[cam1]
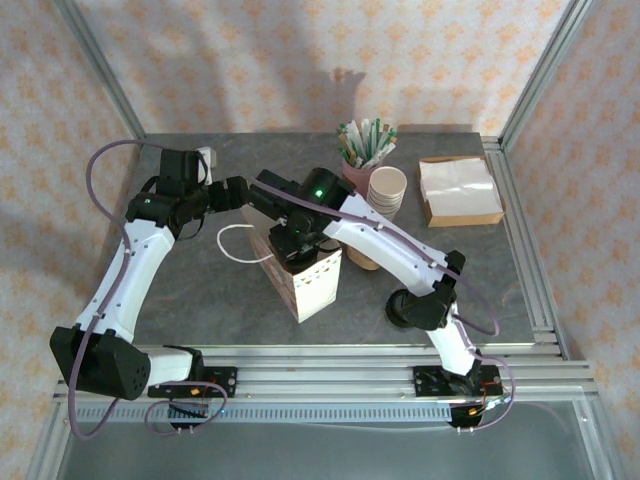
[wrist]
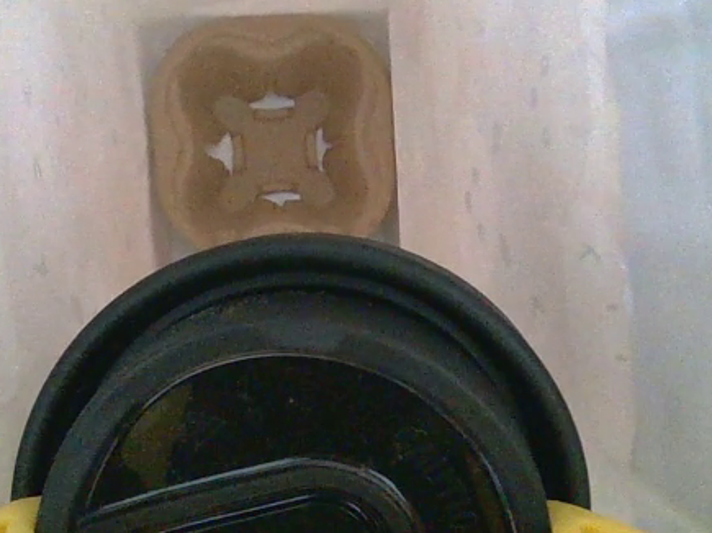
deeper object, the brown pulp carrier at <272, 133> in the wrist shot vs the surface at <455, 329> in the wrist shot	brown pulp carrier at <272, 133> in the wrist shot
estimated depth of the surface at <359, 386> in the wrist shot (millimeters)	75
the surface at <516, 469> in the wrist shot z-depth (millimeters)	76
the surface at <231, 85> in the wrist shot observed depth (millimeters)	294
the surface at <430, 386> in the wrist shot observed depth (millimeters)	75
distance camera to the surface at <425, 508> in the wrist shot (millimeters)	77
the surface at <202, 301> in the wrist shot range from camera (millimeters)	87
